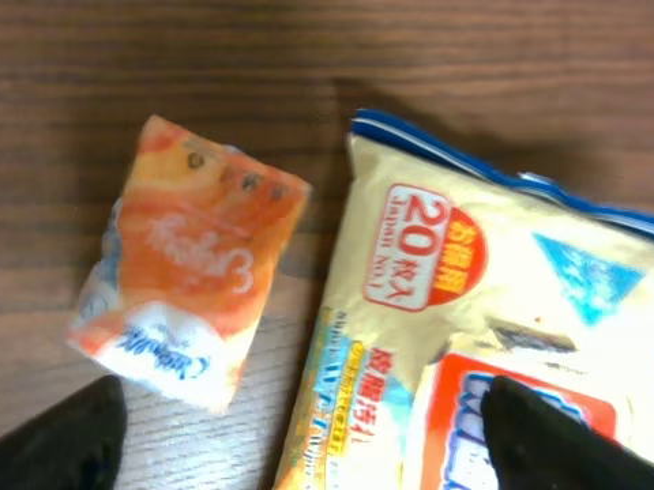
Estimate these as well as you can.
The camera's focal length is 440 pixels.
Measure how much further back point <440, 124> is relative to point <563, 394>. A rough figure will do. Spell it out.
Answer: Seven centimetres.
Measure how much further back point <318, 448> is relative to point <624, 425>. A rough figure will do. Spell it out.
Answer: Three centimetres.
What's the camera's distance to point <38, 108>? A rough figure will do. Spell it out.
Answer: Fourteen centimetres.
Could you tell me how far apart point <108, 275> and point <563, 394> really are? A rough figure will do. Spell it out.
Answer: Twelve centimetres.
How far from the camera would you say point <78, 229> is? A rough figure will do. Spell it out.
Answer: Fourteen centimetres.
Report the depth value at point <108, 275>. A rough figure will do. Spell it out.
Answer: Twelve centimetres.
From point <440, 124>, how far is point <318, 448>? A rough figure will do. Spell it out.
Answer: Thirteen centimetres.
